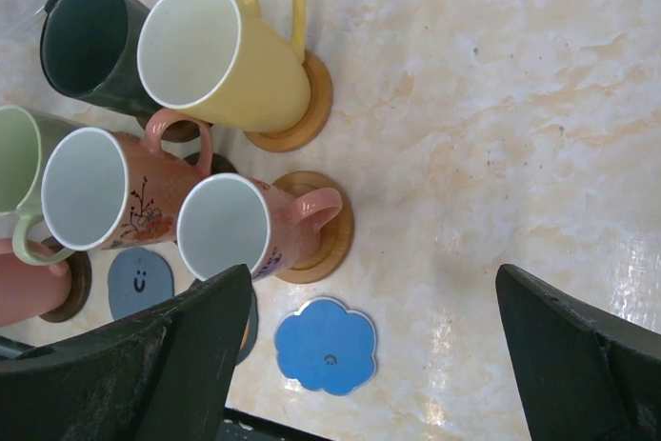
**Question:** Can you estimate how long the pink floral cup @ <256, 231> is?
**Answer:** 9.2 cm

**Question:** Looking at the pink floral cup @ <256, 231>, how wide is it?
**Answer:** 5.8 cm

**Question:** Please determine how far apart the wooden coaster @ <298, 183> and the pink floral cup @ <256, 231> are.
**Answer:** 7.3 cm

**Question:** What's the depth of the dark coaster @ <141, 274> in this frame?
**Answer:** 38.7 cm

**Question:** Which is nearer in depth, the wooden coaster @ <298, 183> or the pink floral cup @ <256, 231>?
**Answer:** the pink floral cup

